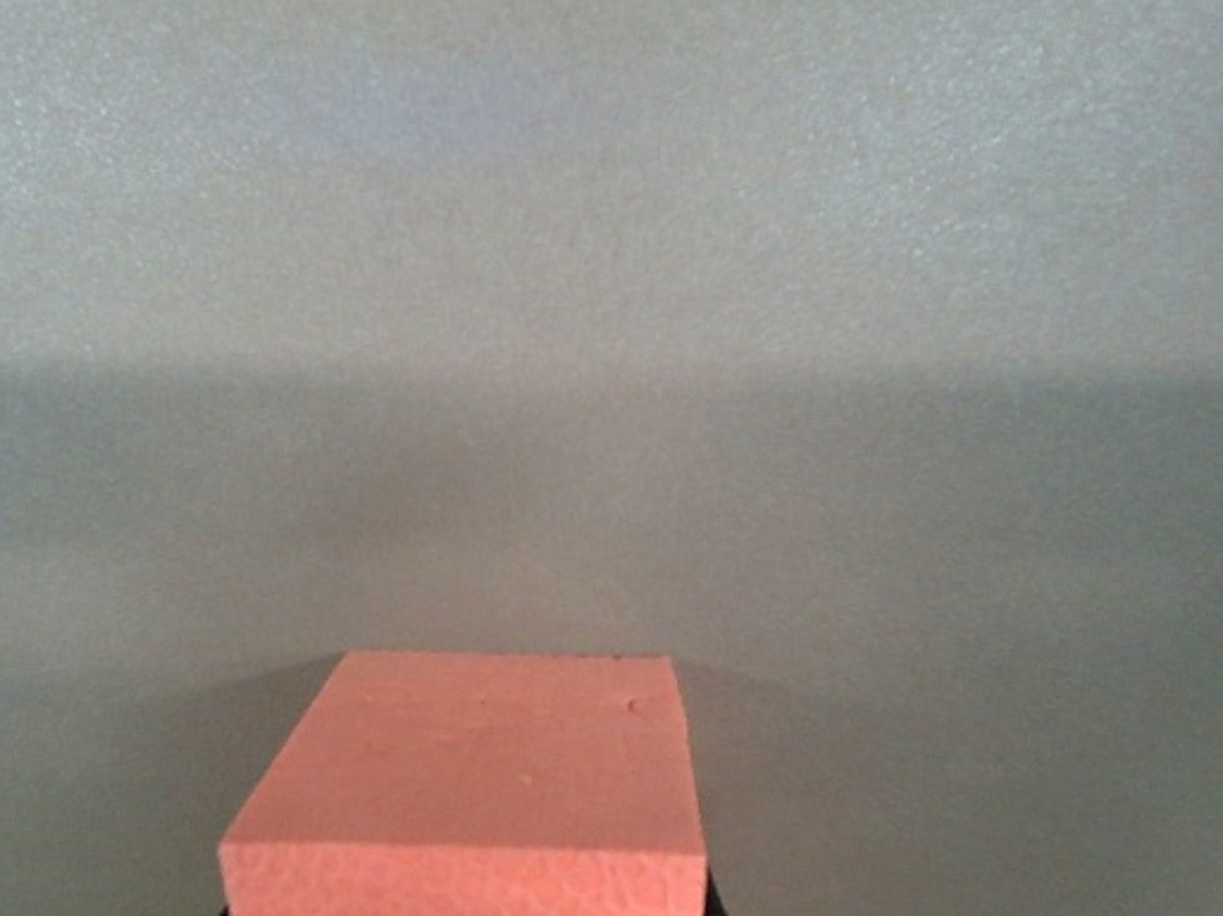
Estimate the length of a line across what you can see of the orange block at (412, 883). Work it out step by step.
Real span ≈ 6.1 cm
Edges: (225, 883), (704, 883)
Span in pixels = 704 - 225 = 479 px
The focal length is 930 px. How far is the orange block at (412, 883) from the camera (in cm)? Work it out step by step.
Depth = focal length * real span / span in pixels = 930 * 6.1 / 479 = 11.8 cm
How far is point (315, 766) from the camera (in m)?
0.132
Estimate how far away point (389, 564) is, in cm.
16.3
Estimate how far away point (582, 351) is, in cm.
15.2
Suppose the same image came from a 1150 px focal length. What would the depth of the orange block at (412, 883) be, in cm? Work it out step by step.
Depth = focal length * real span / span in pixels = 1150 * 6.1 / 479 = 14.6 cm
